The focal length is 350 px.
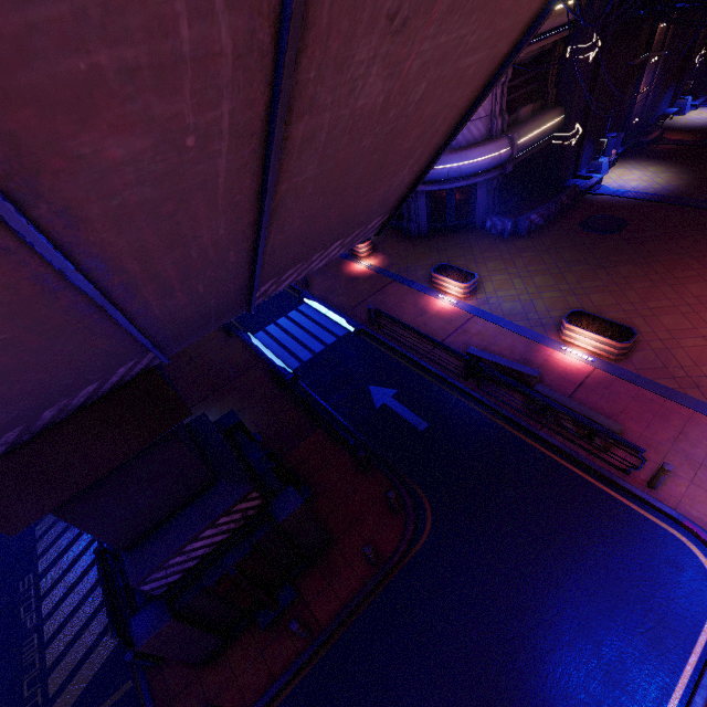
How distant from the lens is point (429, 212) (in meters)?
20.7

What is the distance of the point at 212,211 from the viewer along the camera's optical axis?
102 inches

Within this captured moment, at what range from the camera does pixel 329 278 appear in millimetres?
20125

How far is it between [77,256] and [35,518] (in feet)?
16.0

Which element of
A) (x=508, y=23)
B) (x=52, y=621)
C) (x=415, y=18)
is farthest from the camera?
(x=52, y=621)

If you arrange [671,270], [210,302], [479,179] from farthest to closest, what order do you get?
[479,179] → [671,270] → [210,302]

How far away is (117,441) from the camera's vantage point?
204 inches

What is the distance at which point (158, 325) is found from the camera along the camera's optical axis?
12.6ft

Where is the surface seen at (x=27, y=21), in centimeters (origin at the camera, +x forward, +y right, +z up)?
(108, -100, 101)

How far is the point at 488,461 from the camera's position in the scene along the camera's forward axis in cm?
1097

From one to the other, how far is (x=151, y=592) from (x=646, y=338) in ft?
54.7

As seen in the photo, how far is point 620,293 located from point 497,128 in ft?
32.0

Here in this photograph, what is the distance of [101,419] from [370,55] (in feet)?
17.3

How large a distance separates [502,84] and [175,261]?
19.9 m

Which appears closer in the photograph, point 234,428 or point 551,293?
point 234,428

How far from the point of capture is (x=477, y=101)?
3932mm

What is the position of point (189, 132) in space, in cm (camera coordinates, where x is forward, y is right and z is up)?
(183, -85, 115)

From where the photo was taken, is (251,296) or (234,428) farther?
(234,428)

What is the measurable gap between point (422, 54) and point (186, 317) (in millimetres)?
3432

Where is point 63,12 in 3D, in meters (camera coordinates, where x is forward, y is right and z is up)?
(1.11, -0.91, 1.07)

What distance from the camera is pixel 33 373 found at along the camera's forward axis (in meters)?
3.04

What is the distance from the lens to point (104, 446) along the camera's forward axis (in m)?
5.10
